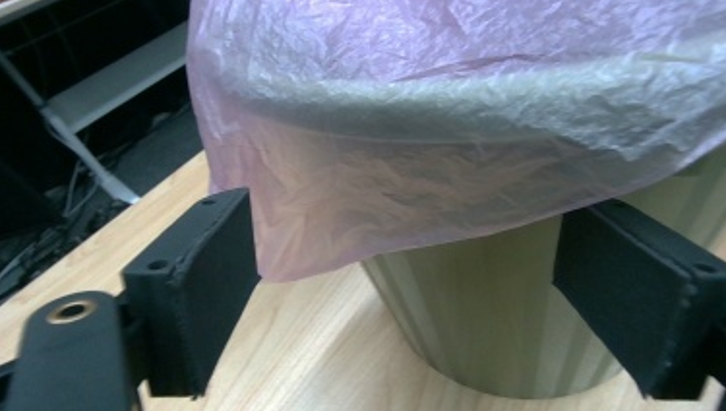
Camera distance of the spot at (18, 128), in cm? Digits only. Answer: 152.9
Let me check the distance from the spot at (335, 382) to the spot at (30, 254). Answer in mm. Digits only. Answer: 1724
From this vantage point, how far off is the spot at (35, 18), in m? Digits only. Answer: 1.516
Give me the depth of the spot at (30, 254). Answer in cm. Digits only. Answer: 151.2
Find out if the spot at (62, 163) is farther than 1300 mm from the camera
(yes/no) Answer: Yes
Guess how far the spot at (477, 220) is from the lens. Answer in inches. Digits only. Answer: 3.5
